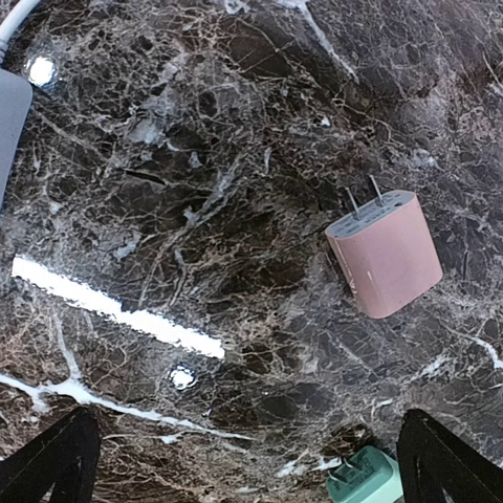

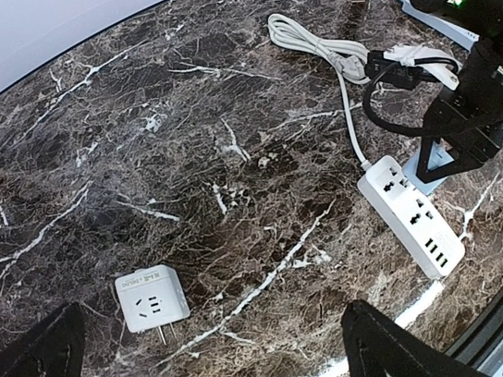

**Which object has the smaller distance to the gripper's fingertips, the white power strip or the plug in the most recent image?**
the plug

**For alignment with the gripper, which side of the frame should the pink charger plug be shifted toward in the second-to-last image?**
left

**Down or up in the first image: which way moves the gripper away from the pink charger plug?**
down

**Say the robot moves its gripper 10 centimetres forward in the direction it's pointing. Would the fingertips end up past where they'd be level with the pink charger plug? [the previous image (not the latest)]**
yes

